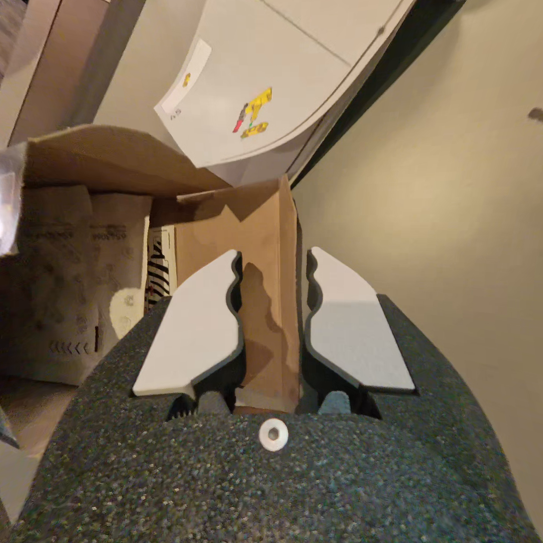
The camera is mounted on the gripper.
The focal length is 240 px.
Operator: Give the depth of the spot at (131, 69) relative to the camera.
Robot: 21.8 cm
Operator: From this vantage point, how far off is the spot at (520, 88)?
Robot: 11.3 cm
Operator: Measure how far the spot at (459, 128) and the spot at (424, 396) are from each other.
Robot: 13.6 cm
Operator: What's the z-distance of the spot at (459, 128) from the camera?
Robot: 12.3 cm
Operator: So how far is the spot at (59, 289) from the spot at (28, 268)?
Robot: 2.7 cm
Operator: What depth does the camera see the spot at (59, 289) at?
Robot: 17.7 cm
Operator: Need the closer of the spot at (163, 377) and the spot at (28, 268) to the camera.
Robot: The spot at (163, 377)
